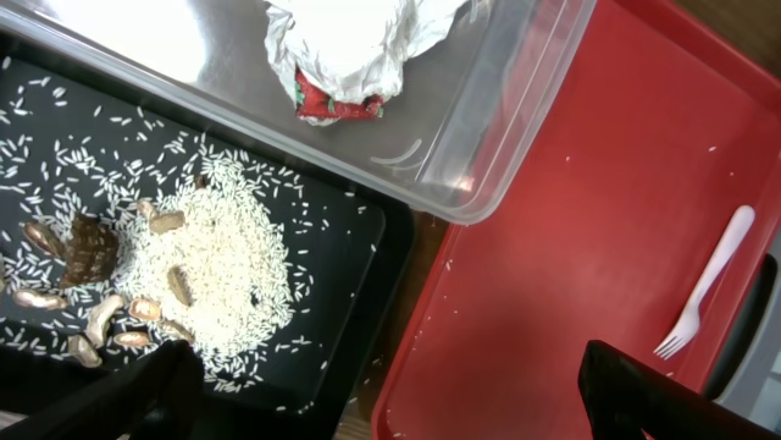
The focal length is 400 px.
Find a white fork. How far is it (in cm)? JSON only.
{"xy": [708, 281], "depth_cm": 36.2}
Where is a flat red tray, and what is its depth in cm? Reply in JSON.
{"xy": [549, 307], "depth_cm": 32.7}
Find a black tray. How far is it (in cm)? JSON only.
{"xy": [356, 284], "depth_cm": 28.8}
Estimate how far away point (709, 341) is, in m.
0.368
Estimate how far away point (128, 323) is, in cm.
25.2
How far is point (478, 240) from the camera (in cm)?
30.3
